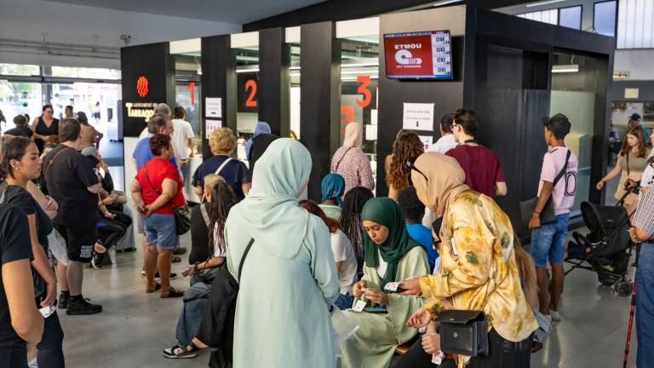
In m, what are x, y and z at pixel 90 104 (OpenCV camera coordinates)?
(-7.42, -2.50, 18.58)

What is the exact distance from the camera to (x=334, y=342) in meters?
2.53

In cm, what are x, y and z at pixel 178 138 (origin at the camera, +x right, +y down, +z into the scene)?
(-232, -71, 925)

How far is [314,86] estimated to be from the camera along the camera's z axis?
817 cm

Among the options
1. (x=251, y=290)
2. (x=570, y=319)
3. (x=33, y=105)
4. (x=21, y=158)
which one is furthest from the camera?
(x=33, y=105)

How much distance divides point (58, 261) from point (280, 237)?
12.4 ft

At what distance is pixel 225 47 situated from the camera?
9.52 meters

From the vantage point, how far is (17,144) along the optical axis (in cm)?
330

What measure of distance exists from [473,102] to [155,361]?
14.1ft

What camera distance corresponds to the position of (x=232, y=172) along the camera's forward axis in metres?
5.53

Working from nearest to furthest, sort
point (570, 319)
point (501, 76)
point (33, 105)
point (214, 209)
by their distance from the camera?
point (214, 209) < point (570, 319) < point (501, 76) < point (33, 105)

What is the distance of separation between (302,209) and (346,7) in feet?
43.4

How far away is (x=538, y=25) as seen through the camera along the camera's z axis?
753 cm

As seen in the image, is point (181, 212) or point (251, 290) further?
point (181, 212)

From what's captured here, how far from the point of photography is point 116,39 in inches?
621

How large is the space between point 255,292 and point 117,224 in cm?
491

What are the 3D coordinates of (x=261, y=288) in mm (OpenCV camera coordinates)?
(-267, 422, 2395)

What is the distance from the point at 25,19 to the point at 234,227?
14.1 metres

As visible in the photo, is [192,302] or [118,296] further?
[118,296]

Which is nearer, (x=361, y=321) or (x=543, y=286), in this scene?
(x=361, y=321)

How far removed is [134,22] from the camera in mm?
16125

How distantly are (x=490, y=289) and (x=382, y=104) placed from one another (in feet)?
16.5

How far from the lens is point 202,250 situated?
4.48 metres
